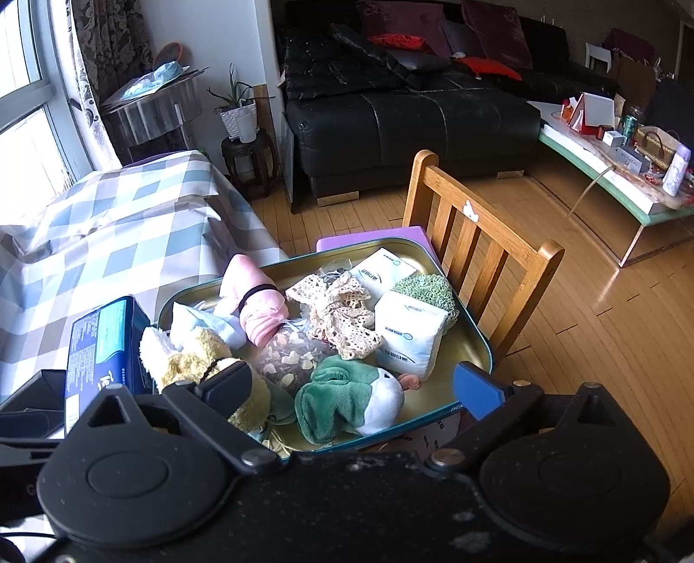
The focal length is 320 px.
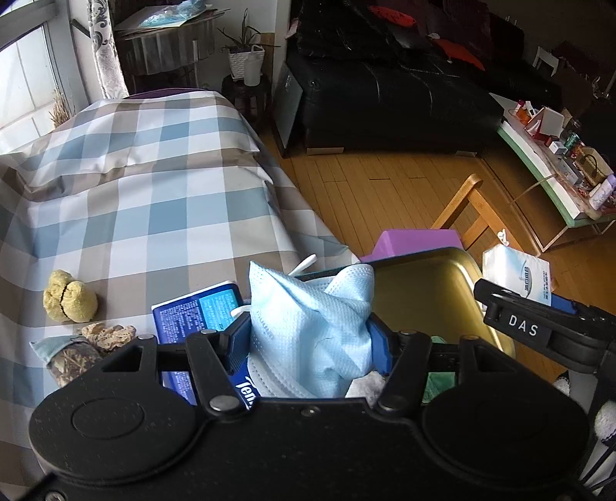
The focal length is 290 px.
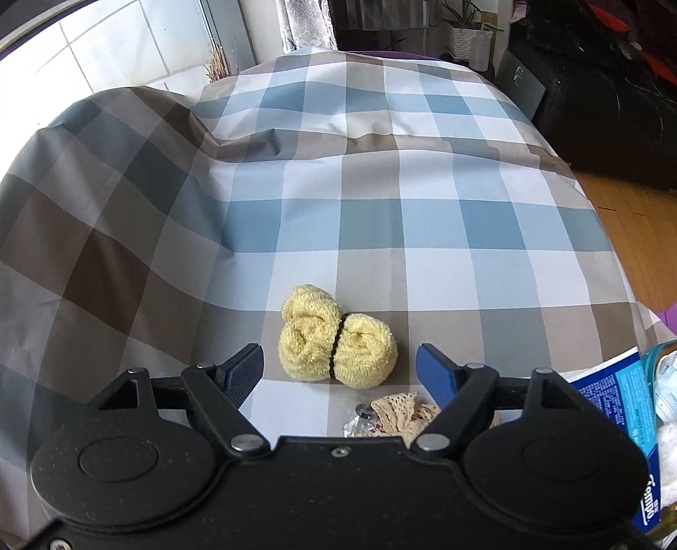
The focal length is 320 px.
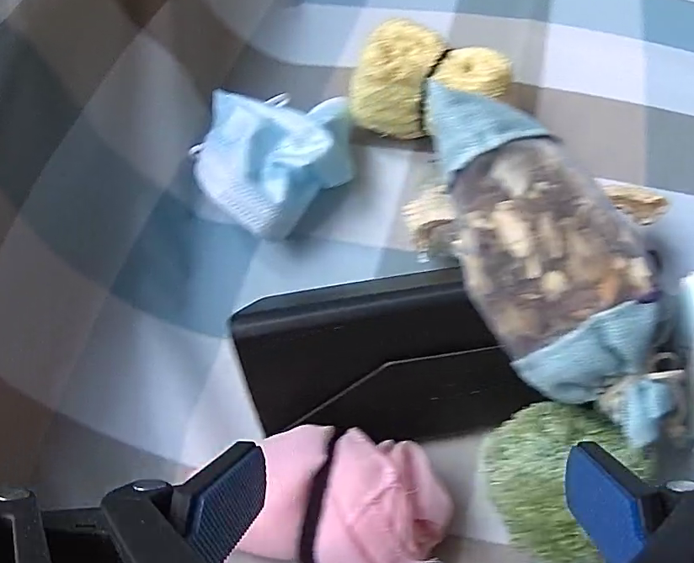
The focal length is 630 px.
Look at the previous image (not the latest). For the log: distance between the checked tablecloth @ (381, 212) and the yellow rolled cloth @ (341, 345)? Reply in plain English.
15.1 centimetres
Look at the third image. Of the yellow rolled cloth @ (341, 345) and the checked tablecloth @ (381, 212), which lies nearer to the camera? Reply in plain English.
Pretty sure it's the yellow rolled cloth.
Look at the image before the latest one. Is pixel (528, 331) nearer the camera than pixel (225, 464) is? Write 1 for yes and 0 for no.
0
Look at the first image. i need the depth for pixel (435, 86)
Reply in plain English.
111.2 centimetres from the camera.
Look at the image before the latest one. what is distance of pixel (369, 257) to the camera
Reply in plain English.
Close to 27.9 centimetres.
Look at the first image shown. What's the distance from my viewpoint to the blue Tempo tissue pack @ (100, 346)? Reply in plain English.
23.4 centimetres.
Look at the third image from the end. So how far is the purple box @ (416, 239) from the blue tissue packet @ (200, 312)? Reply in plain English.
Just about 31.4 centimetres.
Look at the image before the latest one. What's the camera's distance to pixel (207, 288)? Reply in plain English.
Estimated at 26.8 centimetres.
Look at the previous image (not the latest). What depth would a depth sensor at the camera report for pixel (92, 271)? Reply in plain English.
Pixel (92, 271) sits about 17.2 centimetres away.
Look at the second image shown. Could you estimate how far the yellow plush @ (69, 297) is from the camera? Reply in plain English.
25.3 centimetres from the camera.
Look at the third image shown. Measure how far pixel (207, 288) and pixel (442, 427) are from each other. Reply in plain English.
Somewhere around 25.1 centimetres.
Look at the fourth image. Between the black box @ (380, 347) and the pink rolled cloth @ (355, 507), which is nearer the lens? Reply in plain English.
Looks like the pink rolled cloth.
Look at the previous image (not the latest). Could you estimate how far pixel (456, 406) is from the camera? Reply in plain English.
Around 7.3 centimetres.
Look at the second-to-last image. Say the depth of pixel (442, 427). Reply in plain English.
6.5 centimetres from the camera.
